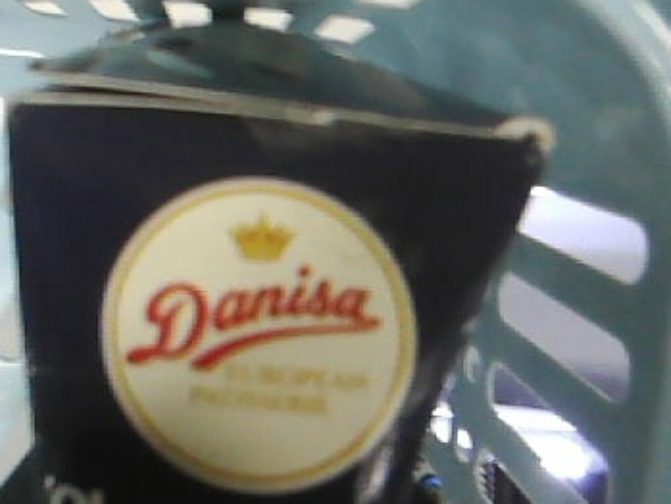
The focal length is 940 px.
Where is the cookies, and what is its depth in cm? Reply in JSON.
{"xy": [241, 443], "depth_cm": 7.1}
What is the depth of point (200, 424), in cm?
7.1
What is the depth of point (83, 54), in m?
0.078
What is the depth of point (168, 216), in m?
0.069
